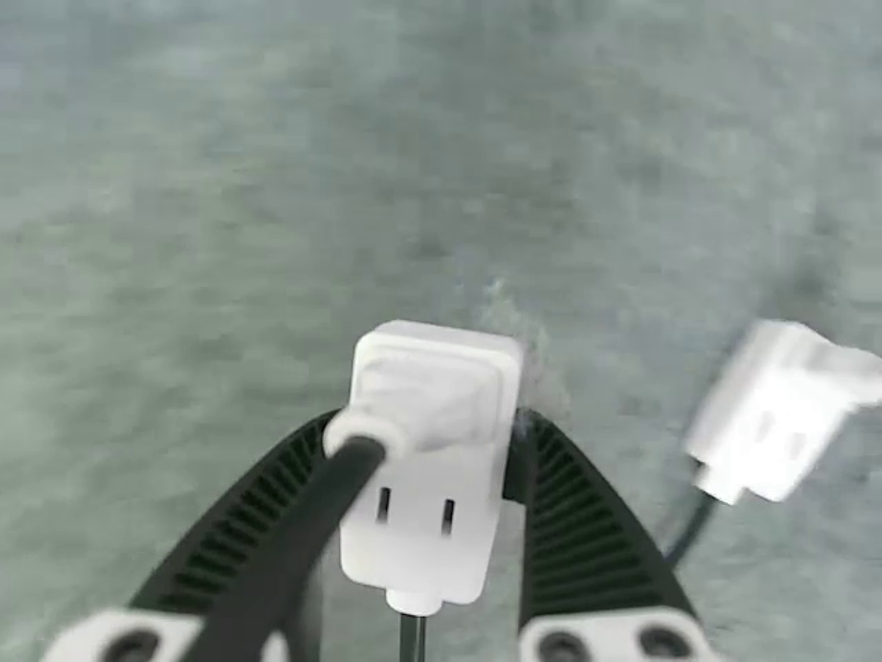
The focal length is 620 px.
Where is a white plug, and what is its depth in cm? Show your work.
Pixel: (791, 385)
Edges: (728, 503), (830, 342)
Size in pixels = √((830 - 728)² + (503 - 342)²) = 191 px
Real size ≈ 5.8 cm
Distance = focal length · real size / size in pixels = 620 · 5.8 / 191 = 18.8 cm
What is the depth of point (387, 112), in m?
0.186
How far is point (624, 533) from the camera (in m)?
0.094
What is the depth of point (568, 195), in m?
0.194
